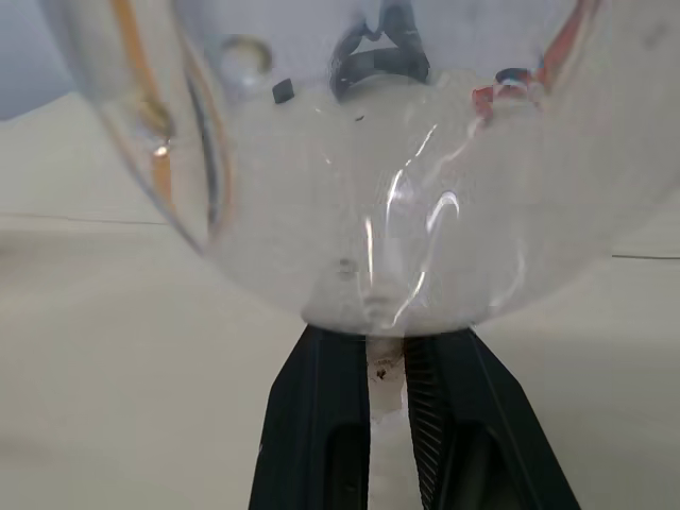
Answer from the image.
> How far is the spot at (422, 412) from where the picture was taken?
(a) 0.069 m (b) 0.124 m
a
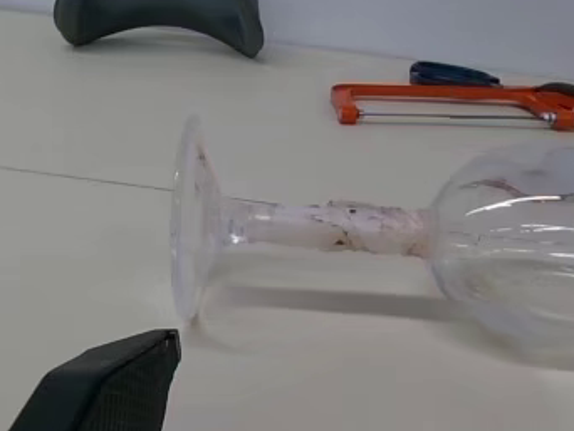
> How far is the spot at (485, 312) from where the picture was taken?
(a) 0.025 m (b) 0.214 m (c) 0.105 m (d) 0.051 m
b
